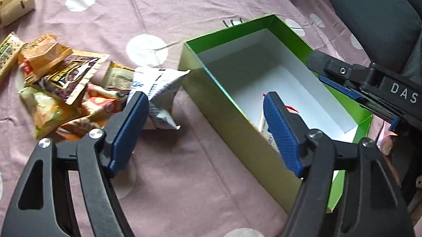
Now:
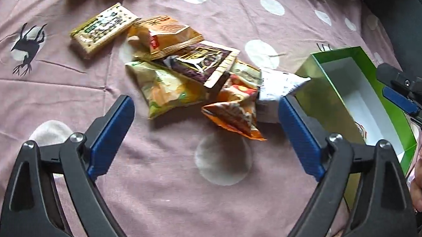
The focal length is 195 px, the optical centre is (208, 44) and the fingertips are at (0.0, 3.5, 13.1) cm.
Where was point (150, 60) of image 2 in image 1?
[32, 84]
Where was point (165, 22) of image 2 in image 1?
[41, 42]
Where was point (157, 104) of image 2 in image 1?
[38, 127]
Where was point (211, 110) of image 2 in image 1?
[68, 129]
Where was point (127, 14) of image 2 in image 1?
[17, 42]
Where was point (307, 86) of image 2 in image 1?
[189, 80]
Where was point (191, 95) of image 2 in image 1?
[64, 113]
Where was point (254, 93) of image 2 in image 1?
[111, 103]
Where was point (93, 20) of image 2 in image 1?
out of view
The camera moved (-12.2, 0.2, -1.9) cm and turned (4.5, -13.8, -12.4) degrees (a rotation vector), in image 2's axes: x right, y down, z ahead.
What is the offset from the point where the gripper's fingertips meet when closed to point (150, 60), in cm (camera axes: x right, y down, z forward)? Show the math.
In image 1: (32, 84)
Lens distortion: too large to triangulate
Estimated depth ≈ 25.0 cm
Right of the camera ≈ -7.7 cm
Down from the camera ≈ 2.1 cm
From the fingertips = (right, down, depth) - fingertips = (-7.7, 2.1, 25.0) - (0.0, 3.5, 13.1) = (-7.7, -1.4, 11.9) cm
Between the fingers? no
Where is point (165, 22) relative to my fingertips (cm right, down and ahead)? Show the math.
In image 1: (41, 42)
Lens distortion: too large to triangulate
Estimated depth ≈ 28.3 cm
Right of the camera ≈ -6.4 cm
Down from the camera ≈ -3.3 cm
From the fingertips = (right, down, depth) - fingertips = (-6.4, -3.3, 28.3) - (0.0, 3.5, 13.1) = (-6.4, -6.8, 15.2) cm
Between the fingers? no
